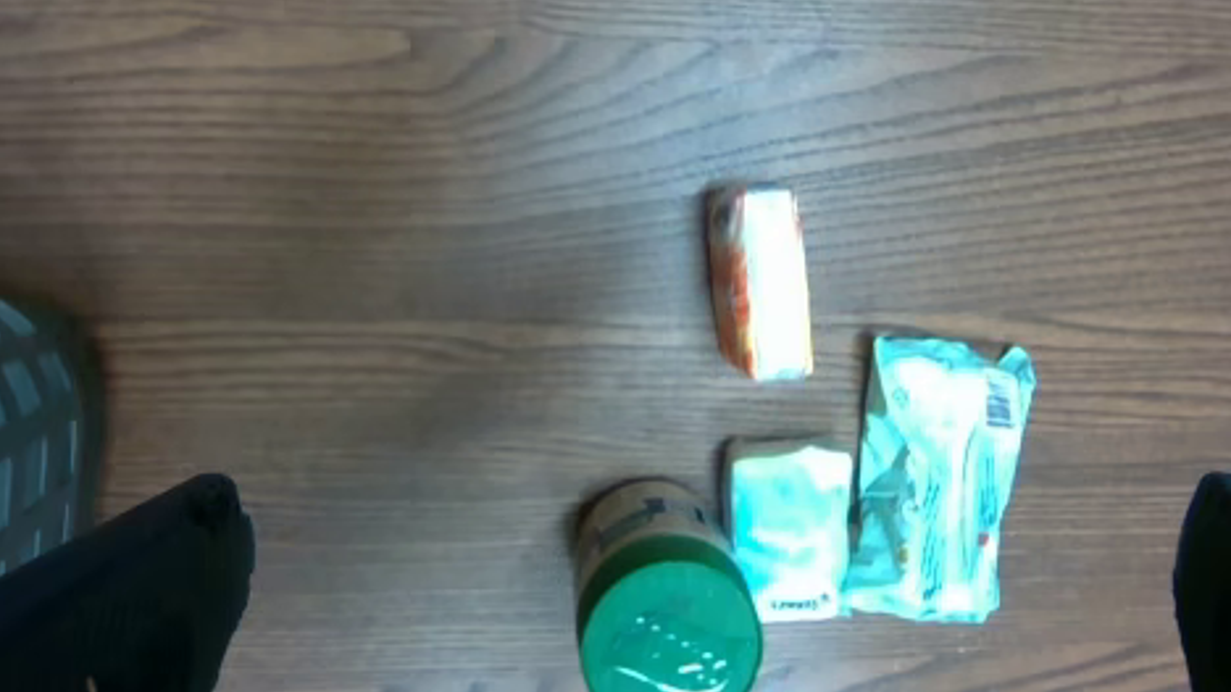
the pale green printed packet at (945, 395) width: 6.4 cm
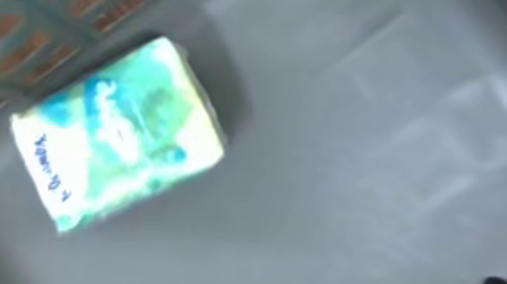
the teal packet at (120, 134) width: 5.2 cm
